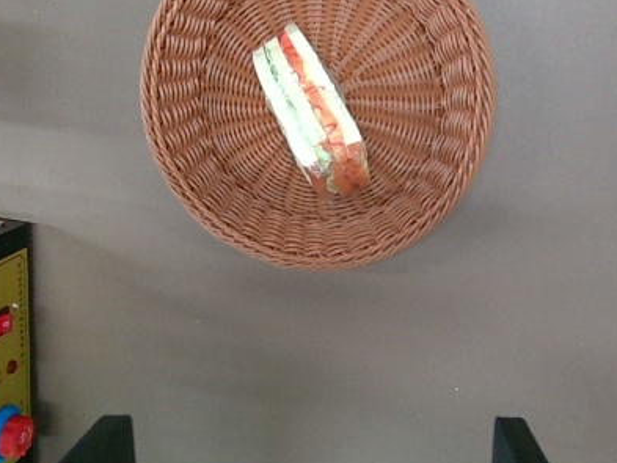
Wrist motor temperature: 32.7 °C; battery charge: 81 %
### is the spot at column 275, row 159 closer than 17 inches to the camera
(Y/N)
N

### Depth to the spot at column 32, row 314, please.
26.3 inches

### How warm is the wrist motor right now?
32.7 °C

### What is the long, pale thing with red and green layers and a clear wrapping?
It's a wrapped sandwich.

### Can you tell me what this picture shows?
A wrapped sandwich lies in a round wicker basket on a grey surface, with part of a yellow panel with red controls at the left edge and two dark gripper tips at the bottom.

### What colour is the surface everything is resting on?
Grey

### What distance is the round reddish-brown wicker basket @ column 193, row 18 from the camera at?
20.6 inches

